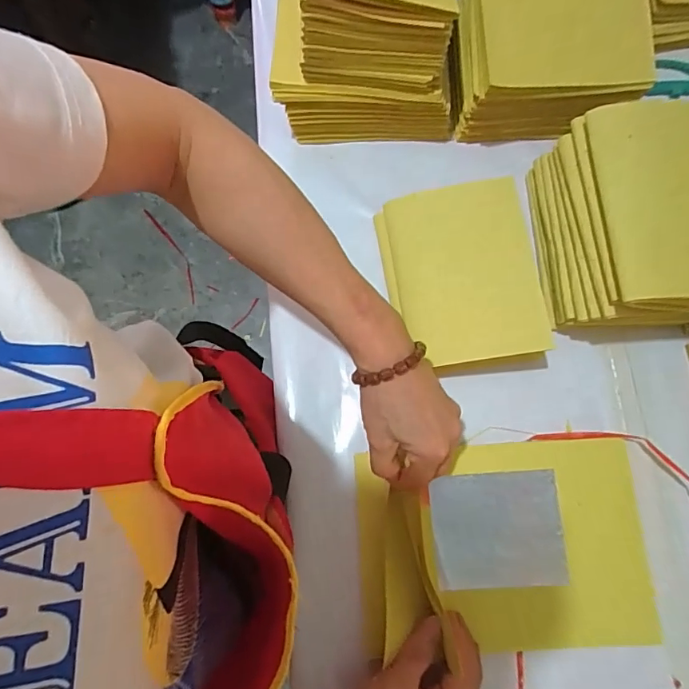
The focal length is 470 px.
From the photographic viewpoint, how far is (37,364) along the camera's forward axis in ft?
0.49

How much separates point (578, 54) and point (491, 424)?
0.32 m

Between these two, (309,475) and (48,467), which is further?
(309,475)

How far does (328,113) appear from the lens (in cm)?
45.0

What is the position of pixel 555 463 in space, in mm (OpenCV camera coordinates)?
(180, 102, 403)

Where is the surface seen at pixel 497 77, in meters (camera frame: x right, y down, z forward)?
(0.131, -0.229, 0.404)

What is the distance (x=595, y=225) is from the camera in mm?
380

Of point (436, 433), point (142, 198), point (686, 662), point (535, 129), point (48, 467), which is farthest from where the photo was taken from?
point (142, 198)

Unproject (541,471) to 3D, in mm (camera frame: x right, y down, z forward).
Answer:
(168, 109, 401)

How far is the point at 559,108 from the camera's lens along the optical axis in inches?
17.42

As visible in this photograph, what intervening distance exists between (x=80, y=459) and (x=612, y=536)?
399 millimetres

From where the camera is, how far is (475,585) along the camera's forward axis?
38.1 cm

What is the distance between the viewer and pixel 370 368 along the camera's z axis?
1.036 feet

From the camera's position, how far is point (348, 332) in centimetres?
31.0

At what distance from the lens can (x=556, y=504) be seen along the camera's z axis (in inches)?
15.48

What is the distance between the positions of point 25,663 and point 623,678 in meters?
0.43

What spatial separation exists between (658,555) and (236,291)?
1.21 meters

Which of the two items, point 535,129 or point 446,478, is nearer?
point 446,478

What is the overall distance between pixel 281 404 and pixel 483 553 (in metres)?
0.21

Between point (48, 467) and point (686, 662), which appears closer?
point (48, 467)

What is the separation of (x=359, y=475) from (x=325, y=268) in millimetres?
193

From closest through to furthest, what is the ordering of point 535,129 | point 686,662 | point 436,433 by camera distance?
point 436,433
point 686,662
point 535,129

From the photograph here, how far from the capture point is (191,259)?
144.8 cm
